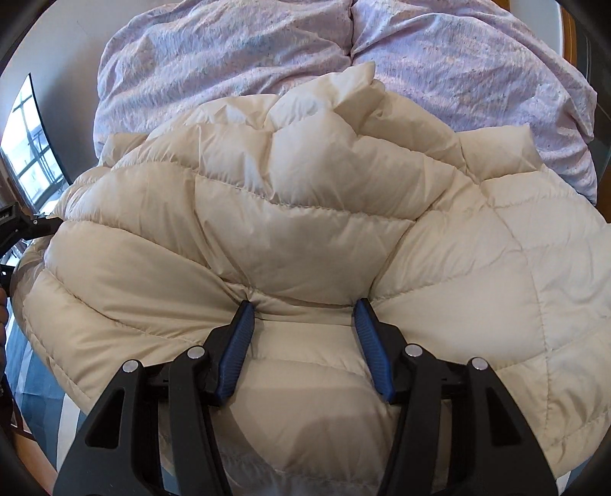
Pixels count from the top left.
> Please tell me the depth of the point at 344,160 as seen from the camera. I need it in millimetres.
Looks like 93 mm.
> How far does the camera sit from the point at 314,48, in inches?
Maybe 10.7 in.
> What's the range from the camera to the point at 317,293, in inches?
Somewhere near 4.5 in.
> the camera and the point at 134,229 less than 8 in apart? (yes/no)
Yes.
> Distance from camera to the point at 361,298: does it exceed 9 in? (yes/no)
No.
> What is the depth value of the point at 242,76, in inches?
Close to 11.6 in.
